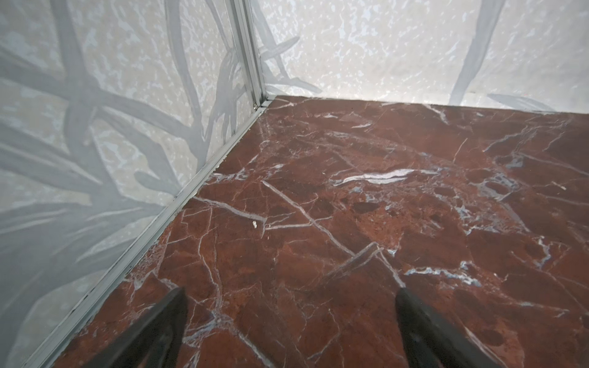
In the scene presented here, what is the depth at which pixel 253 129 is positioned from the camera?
0.358 m

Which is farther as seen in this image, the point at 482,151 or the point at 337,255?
the point at 482,151

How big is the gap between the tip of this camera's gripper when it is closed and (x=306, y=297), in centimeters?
8.7

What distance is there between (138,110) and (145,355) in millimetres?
285

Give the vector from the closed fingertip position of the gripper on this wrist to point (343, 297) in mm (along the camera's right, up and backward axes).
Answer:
(41, -36, -74)

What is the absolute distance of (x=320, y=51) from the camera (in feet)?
1.288

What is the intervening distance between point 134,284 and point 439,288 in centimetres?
26.7

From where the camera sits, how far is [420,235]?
0.197 m

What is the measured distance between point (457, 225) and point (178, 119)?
38.2 centimetres

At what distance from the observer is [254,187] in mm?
264

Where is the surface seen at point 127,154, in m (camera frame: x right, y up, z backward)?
(-0.211, 0.035, -0.263)

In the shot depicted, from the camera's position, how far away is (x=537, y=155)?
0.250 m

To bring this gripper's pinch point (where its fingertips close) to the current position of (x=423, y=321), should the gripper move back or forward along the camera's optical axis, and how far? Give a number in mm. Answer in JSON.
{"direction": "back", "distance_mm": 20}

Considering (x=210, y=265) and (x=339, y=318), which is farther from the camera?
(x=210, y=265)

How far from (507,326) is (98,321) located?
0.318 meters

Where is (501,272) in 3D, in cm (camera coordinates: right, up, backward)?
(17.0, -6.8, -16.9)

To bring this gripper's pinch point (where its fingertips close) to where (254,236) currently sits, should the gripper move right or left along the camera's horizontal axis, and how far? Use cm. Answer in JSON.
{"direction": "left", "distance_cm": 4.0}

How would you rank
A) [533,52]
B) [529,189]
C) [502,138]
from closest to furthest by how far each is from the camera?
[529,189]
[502,138]
[533,52]

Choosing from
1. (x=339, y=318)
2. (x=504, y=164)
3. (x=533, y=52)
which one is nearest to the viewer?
(x=339, y=318)

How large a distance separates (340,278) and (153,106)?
0.309 meters

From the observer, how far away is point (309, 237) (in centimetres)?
20.8

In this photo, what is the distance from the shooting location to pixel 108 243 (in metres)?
0.256

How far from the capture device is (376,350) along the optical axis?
0.472ft

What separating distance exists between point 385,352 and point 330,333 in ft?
0.126

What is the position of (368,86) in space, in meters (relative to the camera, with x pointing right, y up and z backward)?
(0.148, 0.177, -0.404)

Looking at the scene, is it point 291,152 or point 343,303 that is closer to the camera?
point 343,303

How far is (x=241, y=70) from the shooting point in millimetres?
434
